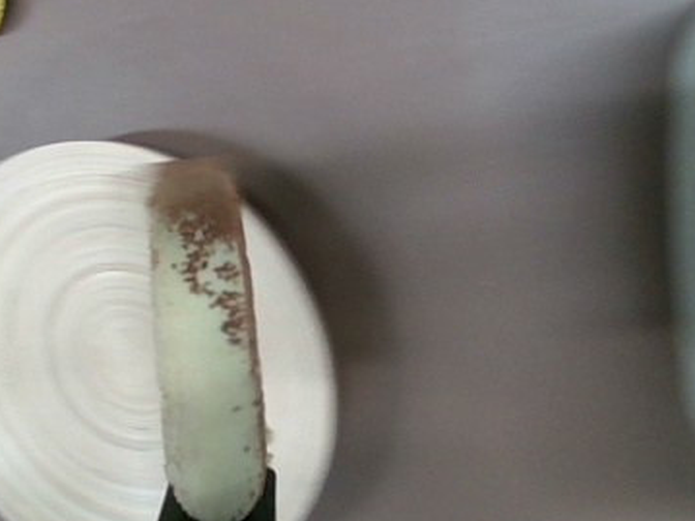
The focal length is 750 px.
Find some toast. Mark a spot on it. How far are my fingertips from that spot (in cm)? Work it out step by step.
Where the fingertips would meet: at (222, 508), depth ≈ 16.4 cm
Toast: at (204, 359), depth ≈ 13.5 cm
Forward = object depth − fingertip depth = 13.5 − 16.4 = -2.9 cm
Right of the fingertips ≈ -0.1 cm
Down from the fingertips ≈ -3.7 cm
Distance = √(forward² + right² + down²) = √((-2.9)² + (-0.1)² + (-3.7)²) = 4.7 cm
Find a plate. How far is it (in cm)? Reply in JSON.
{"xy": [55, 351], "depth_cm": 51.9}
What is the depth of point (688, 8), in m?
0.366
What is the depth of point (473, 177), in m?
0.418
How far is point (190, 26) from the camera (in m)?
0.454
